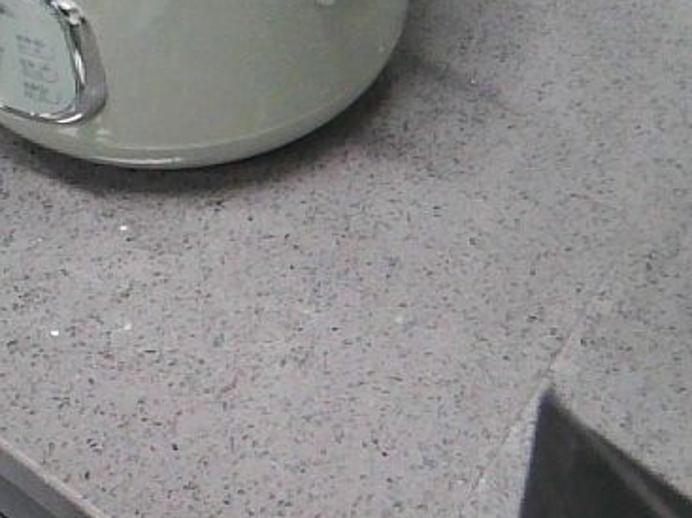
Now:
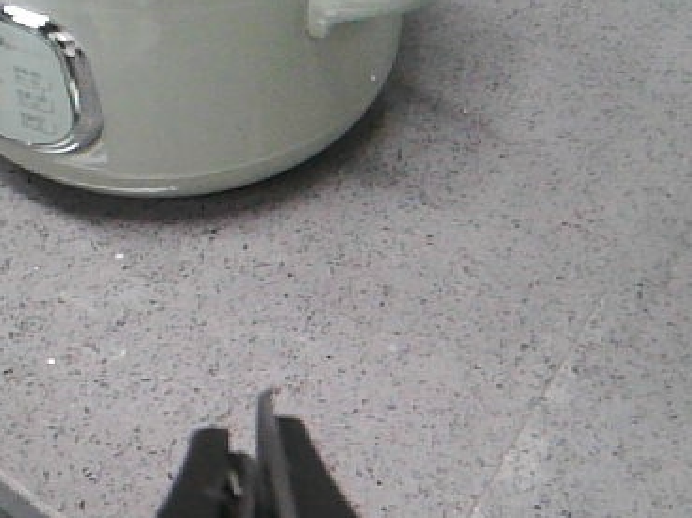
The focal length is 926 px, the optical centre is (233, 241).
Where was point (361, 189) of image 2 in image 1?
[367, 160]
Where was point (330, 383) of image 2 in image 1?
[336, 355]
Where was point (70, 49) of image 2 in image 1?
[74, 18]
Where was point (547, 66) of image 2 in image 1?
[557, 36]
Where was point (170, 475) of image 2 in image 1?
[175, 446]
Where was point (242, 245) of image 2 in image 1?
[247, 217]
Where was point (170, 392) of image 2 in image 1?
[175, 364]
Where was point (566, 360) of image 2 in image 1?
[574, 332]
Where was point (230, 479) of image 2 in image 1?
on the gripper
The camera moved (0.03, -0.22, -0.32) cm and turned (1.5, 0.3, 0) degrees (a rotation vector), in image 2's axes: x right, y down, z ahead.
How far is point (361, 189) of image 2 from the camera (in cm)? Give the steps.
In image 1: (367, 160)
Lens distortion: small
With the camera's turn undone = (367, 160) rotated by (-1.5, -0.3, 0) degrees = (362, 184)
Disparity in y = 184 − 189 = -5 px, too small to triangulate
Depth ≈ 46.2 cm
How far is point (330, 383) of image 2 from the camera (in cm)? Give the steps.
In image 1: (336, 355)
Lens distortion: small
With the camera's turn undone = (336, 355) rotated by (-1.5, -0.3, 0) degrees = (331, 380)
Disparity in y = 380 − 383 = -3 px, too small to triangulate
Depth ≈ 38.9 cm
